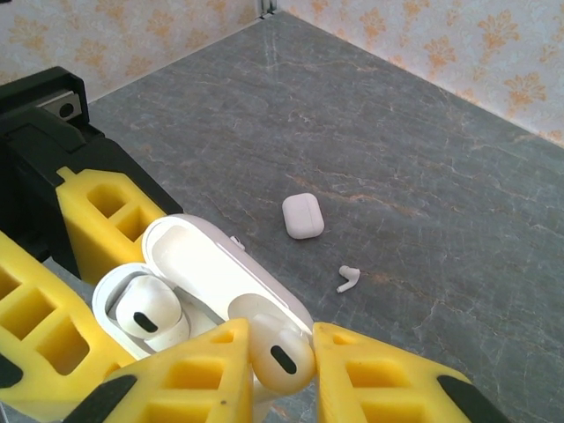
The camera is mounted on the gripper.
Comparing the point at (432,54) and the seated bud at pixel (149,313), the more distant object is the point at (432,54).
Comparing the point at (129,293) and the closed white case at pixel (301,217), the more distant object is the closed white case at pixel (301,217).
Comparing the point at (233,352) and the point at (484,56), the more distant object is the point at (484,56).
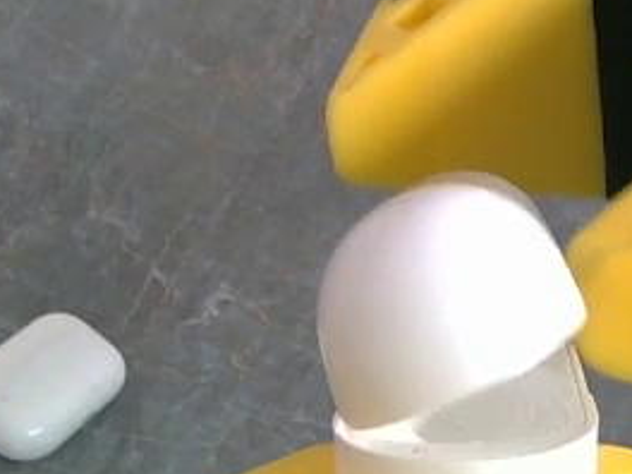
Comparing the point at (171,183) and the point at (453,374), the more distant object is the point at (171,183).
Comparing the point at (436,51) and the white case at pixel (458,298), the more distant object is the point at (436,51).
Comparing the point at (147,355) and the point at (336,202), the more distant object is the point at (336,202).
